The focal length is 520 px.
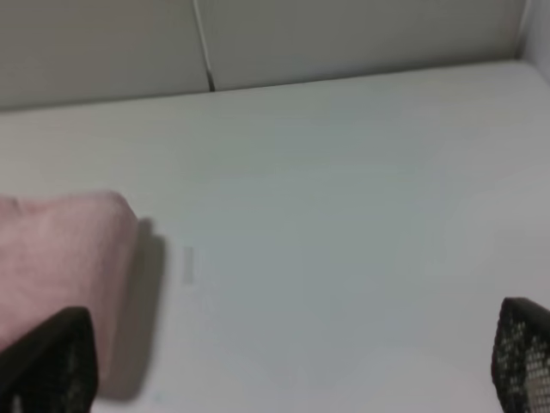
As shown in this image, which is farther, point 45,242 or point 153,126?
point 153,126

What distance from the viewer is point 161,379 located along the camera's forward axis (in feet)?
1.356

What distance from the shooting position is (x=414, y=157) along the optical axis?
1.783 feet

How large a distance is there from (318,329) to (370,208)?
0.462ft

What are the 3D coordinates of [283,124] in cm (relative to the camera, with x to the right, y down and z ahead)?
(0.8, -10.0, 62.2)

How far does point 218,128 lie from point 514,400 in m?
0.560

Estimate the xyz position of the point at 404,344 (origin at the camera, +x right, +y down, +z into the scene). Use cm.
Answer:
(9.6, 10.3, 39.7)

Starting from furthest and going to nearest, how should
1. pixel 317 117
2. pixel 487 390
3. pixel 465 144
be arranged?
pixel 317 117
pixel 465 144
pixel 487 390

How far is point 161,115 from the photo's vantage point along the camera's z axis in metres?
0.677

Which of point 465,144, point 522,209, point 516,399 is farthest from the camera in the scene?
point 465,144

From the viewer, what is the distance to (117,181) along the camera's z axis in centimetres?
59.6

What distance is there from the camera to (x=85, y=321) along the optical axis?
10.7 centimetres

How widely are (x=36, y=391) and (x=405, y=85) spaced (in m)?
0.609

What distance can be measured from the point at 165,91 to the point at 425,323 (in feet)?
1.540

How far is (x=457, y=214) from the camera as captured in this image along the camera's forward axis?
48.0 centimetres

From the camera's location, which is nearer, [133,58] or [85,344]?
[85,344]

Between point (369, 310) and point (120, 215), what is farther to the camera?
point (120, 215)

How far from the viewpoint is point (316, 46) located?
0.668 meters

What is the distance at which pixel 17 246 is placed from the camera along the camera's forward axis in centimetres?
46.6

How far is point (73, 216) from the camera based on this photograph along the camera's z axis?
47.0 centimetres

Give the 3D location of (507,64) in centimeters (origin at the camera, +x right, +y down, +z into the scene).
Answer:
(27.6, -17.2, 63.3)
